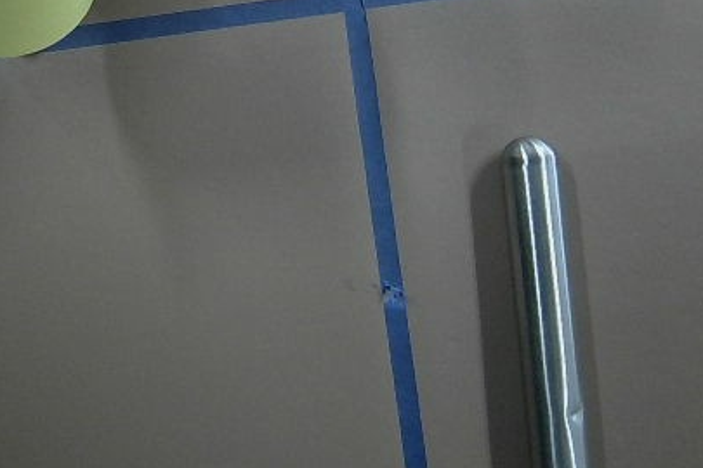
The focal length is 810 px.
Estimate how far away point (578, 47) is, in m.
0.360
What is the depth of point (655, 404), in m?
0.361
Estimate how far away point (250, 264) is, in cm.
36.0
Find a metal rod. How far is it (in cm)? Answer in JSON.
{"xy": [540, 253], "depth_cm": 34.4}
